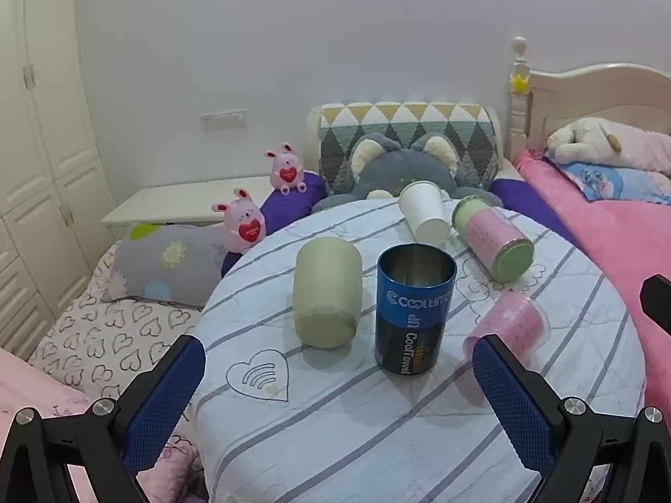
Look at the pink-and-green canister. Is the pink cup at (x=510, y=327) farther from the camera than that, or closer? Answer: closer
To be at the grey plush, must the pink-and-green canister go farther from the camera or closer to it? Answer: farther
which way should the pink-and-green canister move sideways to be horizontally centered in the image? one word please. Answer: left
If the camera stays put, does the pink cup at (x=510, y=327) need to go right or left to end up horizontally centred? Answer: left
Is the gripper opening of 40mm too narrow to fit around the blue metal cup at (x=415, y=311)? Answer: Yes.
